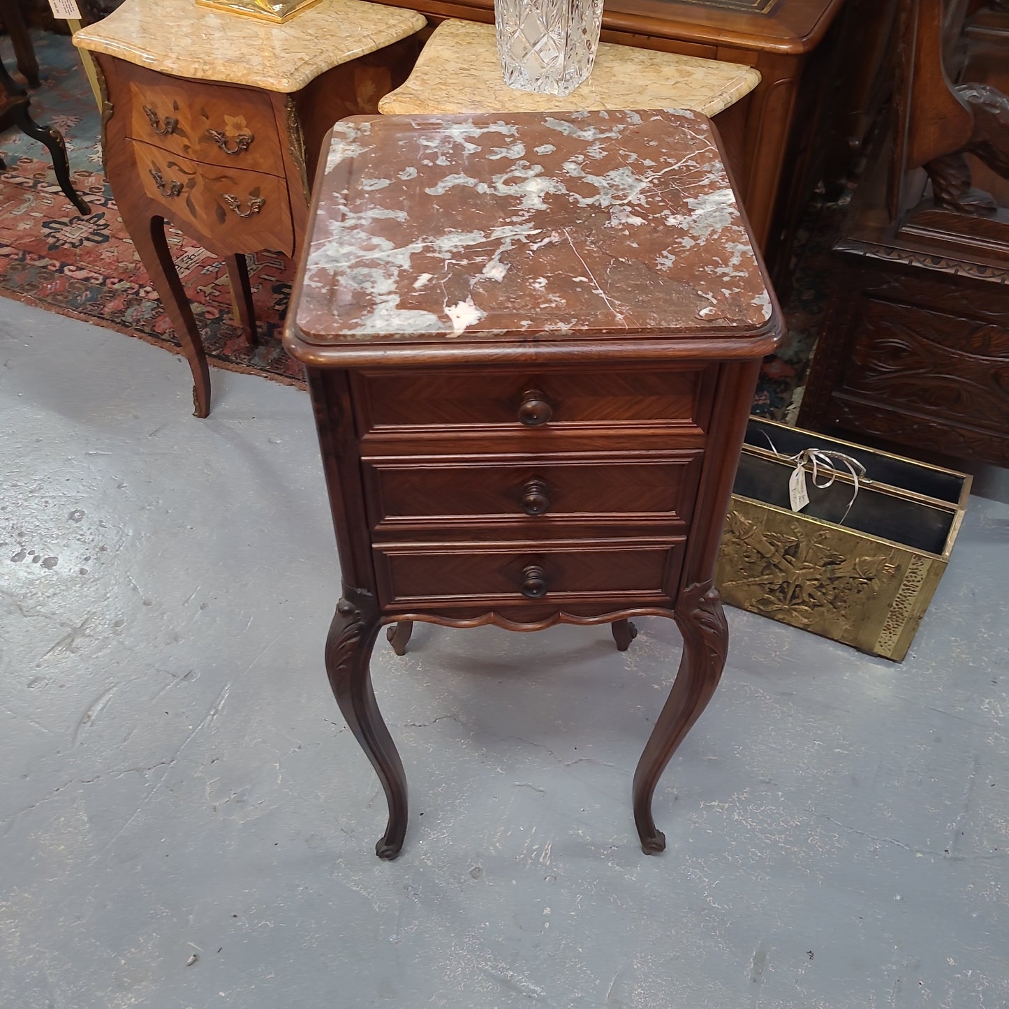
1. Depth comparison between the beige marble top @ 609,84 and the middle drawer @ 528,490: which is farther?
beige marble top
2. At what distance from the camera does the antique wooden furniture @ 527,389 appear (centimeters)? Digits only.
122.6
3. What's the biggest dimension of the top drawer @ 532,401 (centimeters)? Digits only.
30.4
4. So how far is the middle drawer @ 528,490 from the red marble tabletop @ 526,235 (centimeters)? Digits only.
23.0
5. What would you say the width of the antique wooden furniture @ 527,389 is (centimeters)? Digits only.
39.8
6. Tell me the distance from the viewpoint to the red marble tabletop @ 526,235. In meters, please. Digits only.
1.281
